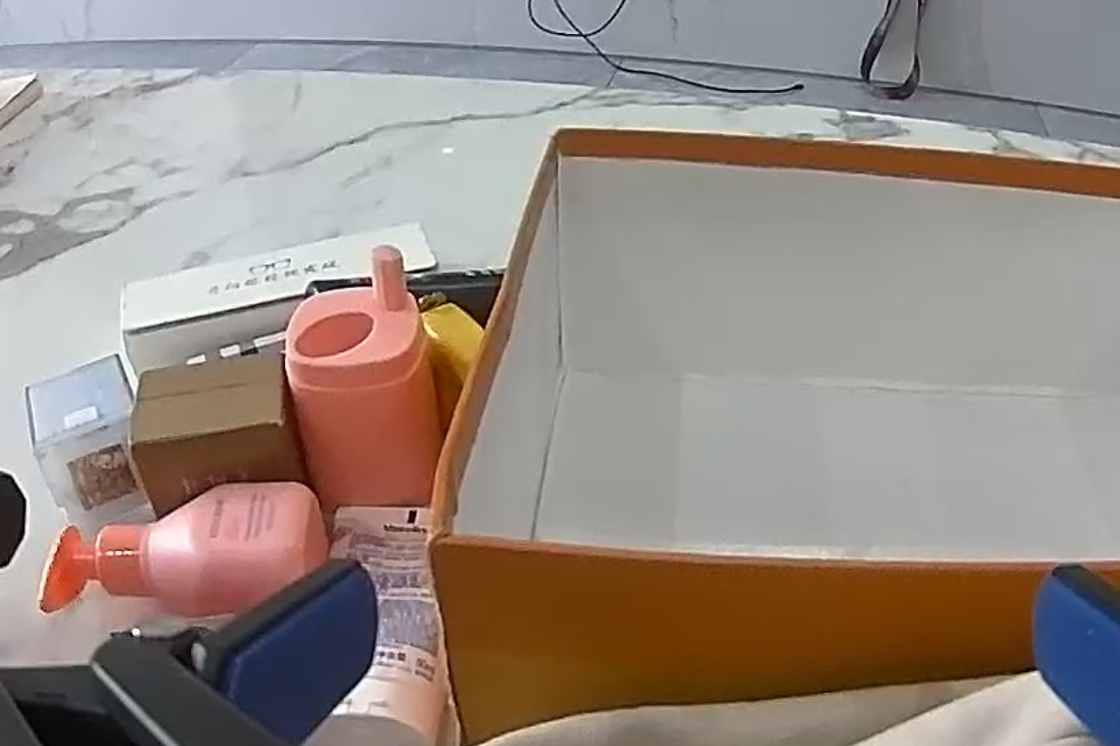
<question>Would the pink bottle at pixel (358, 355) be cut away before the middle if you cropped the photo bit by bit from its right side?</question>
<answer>no</answer>
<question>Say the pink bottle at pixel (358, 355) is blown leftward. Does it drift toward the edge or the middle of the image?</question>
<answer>the edge</answer>
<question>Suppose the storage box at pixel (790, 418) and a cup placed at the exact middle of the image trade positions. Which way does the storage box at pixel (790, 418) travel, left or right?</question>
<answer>left</answer>
